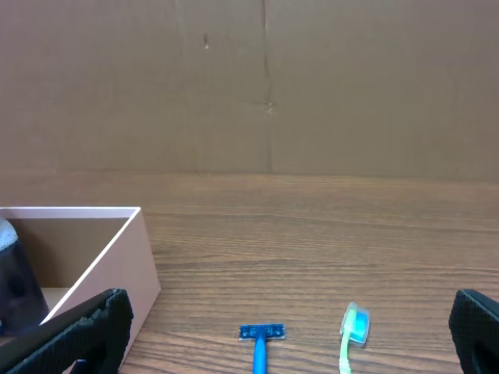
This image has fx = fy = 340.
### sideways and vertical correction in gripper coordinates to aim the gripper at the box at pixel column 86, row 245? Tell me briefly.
You'd move 203mm left and 125mm down.

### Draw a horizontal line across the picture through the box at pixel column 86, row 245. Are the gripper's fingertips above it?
No.

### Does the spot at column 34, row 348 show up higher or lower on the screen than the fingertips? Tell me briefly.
In the shot, the spot at column 34, row 348 appears lower than the fingertips.

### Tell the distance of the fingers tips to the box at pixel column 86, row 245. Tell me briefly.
My estimate: 317mm.

